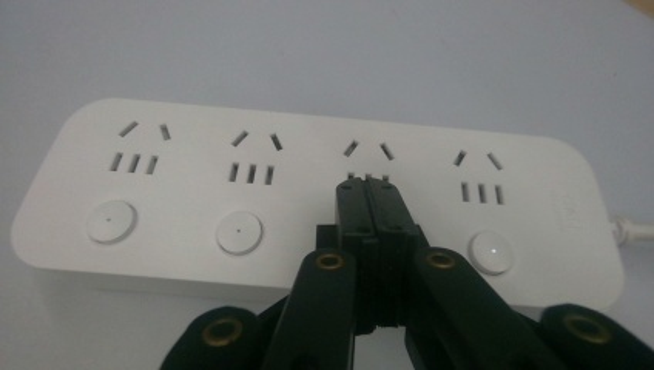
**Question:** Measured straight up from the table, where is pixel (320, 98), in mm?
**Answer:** 0 millimeters

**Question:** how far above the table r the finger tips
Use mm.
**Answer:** 36 millimeters

